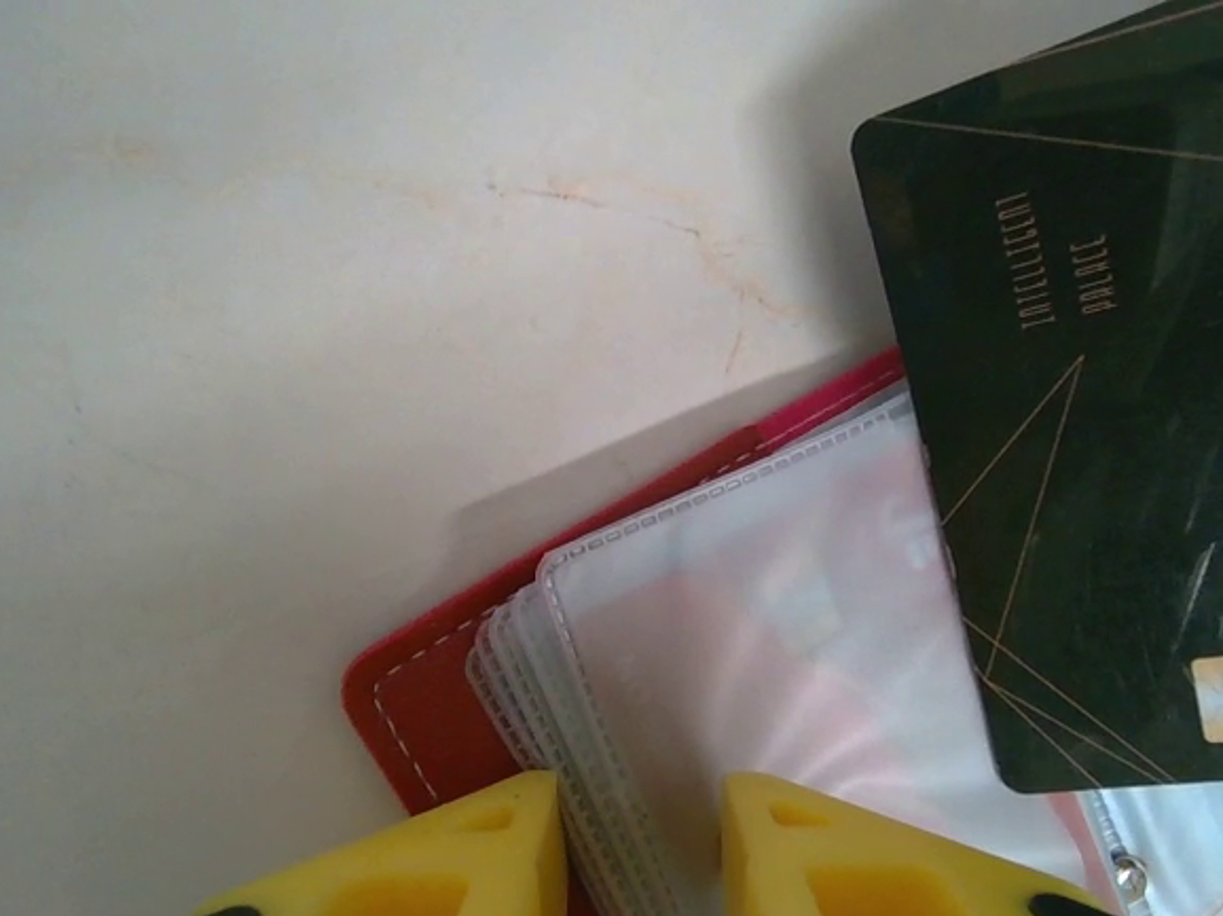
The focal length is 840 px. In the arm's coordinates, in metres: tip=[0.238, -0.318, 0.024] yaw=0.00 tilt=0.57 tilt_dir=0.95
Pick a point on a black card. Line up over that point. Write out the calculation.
Black card: at (1086, 212)
Where the gripper would land: (643, 816)
Offset right in the image ≈ 0.039 m
Offset up in the image ≈ 0.064 m
Image right, in the arm's axes = (cos(yaw), sin(yaw)) = (cos(0.00), sin(0.00)) = (1.000, 0.000)
Image up, in the arm's axes = (-sin(yaw), cos(yaw)) = (0.000, 1.000)
Move = offset right · image right + offset up · image up = 0.039 · (1.000, 0.000) + 0.064 · (0.000, 1.000) = (0.039, 0.064) m
Goal = tip + move = (0.238, -0.318) + (0.039, 0.064) = (0.277, -0.254) m
Distance to move = √(0.039² + 0.064²) = 0.075 m
Lined up already (within 0.02 m)? 0.075 ≥ 0.02, so no
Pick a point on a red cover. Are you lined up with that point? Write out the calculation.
Red cover: at (413, 709)
Where the gripper would land: (643, 816)
Offset right in the image ≈ -0.025 m
Offset up in the image ≈ 0.013 m
Image right, in the arm's axes = (cos(yaw), sin(yaw)) = (cos(0.00), sin(0.00)) = (1.000, 0.000)
Image up, in the arm's axes = (-sin(yaw), cos(yaw)) = (0.000, 1.000)
Move = offset right · image right + offset up · image up = -0.025 · (1.000, 0.000) + 0.013 · (0.000, 1.000) = (-0.025, 0.013) m
Goal = tip + move = (0.238, -0.318) + (-0.025, 0.013) = (0.213, -0.305) m
Distance to move = √((-0.025)² + 0.013²) = 0.028 m
Lined up (within 0.02 m)? 0.028 ≥ 0.02, so no
